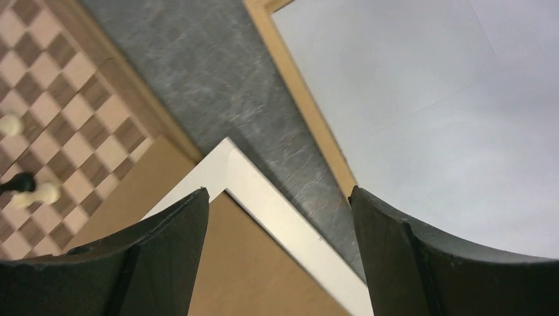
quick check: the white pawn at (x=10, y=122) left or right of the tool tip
Left.
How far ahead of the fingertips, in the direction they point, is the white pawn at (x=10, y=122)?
15.7 cm.
